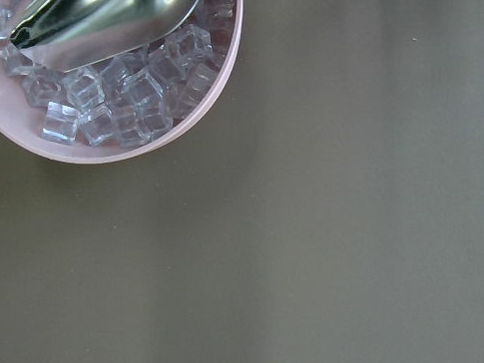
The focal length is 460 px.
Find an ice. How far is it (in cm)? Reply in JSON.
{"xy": [59, 123], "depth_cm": 33.5}
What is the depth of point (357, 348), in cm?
36.3
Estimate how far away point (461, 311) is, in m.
0.35
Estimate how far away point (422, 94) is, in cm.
35.8
